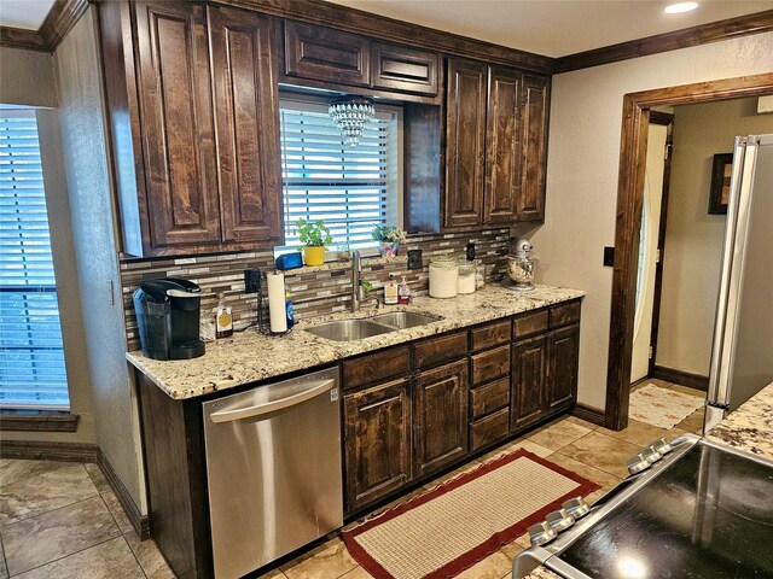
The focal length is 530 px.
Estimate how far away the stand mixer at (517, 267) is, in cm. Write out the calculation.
Endpoints: (524, 238), (517, 289)
Actual size ≈ 35.8 cm
Apparent size = √((524 − 517)² + (289 − 238)²) = 51 px
Distance from the camera = focal length × actual size ÷ apparent size = 530 × 35.8 ÷ 51 = 372.0 cm
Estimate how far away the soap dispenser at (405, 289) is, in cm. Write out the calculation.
Endpoints: (404, 275), (404, 304)
Actual size ≈ 18.0 cm
Apparent size = 304 − 275 = 29 px
Distance from the camera = focal length × actual size ÷ apparent size = 530 × 18.0 ÷ 29 = 329.0 cm
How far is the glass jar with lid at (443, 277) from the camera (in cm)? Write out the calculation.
Endpoints: (443, 255), (443, 298)
Actual size ≈ 28.2 cm
Apparent size = 298 − 255 = 43 px
Distance from the camera = focal length × actual size ÷ apparent size = 530 × 28.2 ÷ 43 = 347.6 cm
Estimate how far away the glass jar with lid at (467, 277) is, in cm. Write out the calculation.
Endpoints: (466, 259), (465, 294)
Actual size ≈ 23.8 cm
Apparent size = √((466 − 465)² + (294 − 259)²) = 35 px
Distance from the camera = focal length × actual size ÷ apparent size = 530 × 23.8 ÷ 35 = 360.4 cm
